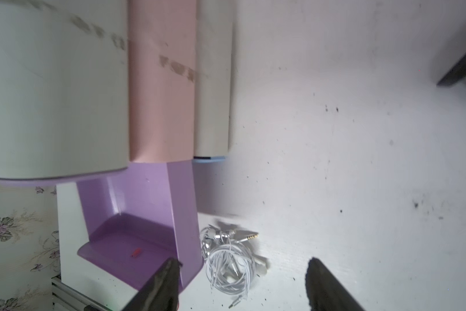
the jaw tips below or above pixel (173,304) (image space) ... above
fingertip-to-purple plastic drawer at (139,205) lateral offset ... left by 14.9 cm
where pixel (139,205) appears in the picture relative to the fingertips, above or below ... above
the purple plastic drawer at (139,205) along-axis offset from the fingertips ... 16.7 cm
